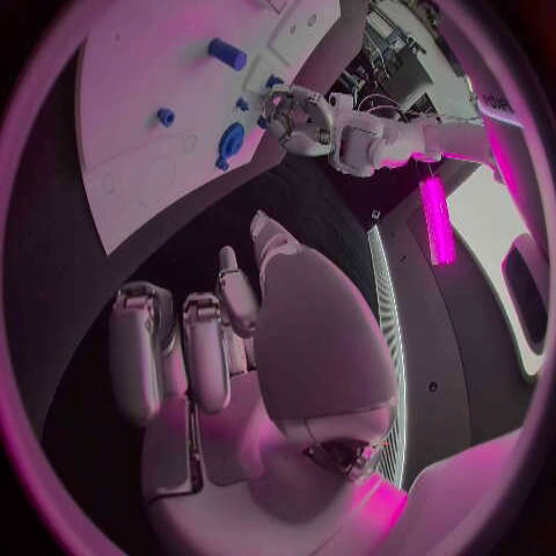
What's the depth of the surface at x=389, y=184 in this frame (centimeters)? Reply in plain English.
Looking through the camera, the surface at x=389, y=184 is about 202 centimeters away.
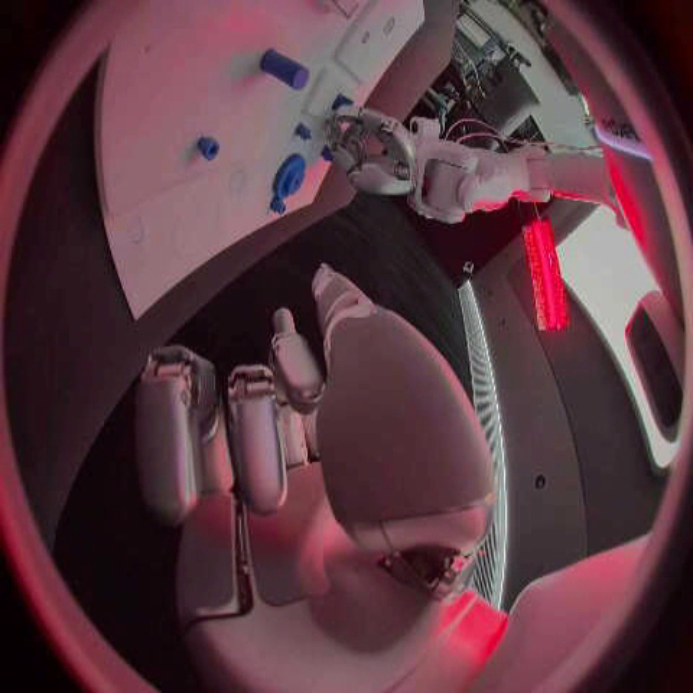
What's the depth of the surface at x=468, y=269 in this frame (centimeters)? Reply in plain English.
Looking through the camera, the surface at x=468, y=269 is about 229 centimeters away.
